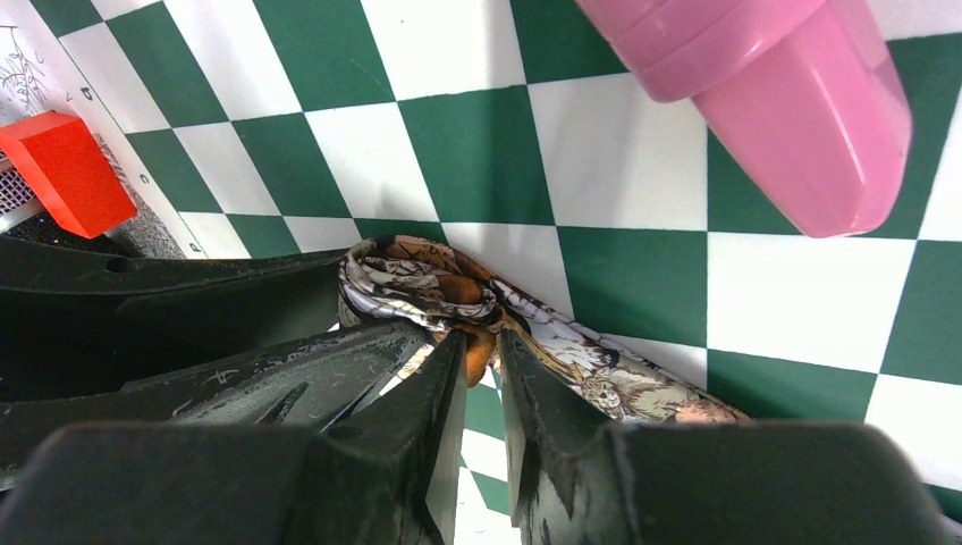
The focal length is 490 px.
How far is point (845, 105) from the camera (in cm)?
6.4
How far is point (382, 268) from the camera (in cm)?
14.5
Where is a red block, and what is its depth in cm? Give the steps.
Position in the image: (48, 144)
Opposite edges: (35, 192), (99, 149)
Span in pixels = √((99 − 35)² + (192 − 149)²) = 77 px
Physical span ≈ 3.3 cm
Depth = focal length × physical span ÷ span in pixels = 490 × 3.3 ÷ 77 = 21.0 cm
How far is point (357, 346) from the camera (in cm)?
13.5
